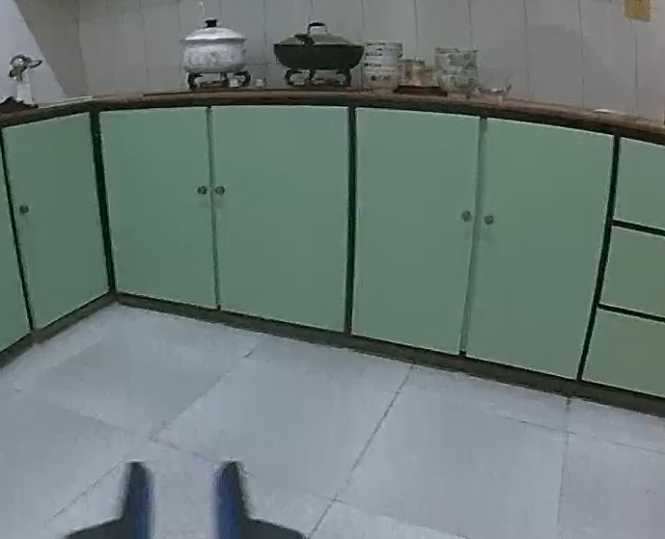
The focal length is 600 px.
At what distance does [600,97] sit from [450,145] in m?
0.73

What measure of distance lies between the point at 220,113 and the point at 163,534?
4.073 feet

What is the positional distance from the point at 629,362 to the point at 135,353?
1.51 meters

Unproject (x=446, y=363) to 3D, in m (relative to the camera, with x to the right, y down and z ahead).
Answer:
(0.351, 0.275, 1.765)

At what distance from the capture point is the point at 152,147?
1897 mm

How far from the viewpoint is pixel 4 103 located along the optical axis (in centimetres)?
169.1

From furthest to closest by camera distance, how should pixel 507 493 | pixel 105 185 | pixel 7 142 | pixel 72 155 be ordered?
1. pixel 105 185
2. pixel 72 155
3. pixel 7 142
4. pixel 507 493

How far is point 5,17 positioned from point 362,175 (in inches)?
64.25

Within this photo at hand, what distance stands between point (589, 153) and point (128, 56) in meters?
1.94

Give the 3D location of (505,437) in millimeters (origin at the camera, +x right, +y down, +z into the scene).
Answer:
(460, 410, 1443)

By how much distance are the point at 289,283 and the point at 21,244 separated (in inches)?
33.92

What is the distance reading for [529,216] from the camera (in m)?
1.54

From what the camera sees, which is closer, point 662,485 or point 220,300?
point 662,485

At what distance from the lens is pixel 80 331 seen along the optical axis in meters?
1.92

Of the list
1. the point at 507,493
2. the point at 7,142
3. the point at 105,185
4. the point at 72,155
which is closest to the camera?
the point at 507,493

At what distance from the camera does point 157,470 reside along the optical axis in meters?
1.26

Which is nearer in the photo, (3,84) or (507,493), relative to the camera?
(507,493)

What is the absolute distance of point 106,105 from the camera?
1901mm

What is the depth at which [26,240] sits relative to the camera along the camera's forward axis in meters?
1.70

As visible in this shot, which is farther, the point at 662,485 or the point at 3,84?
the point at 3,84

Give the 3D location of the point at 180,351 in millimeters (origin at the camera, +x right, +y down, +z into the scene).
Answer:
(-478, 258, 1813)

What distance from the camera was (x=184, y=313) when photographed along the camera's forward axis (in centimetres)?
209.5

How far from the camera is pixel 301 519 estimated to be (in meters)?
1.14
